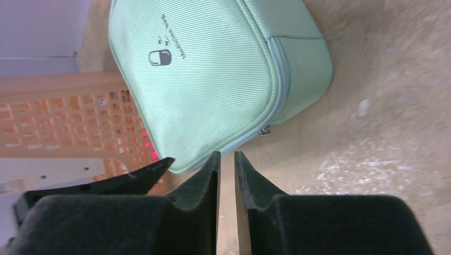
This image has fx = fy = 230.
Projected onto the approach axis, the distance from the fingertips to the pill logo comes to 15.0 cm.
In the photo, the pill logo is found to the left of the gripper.
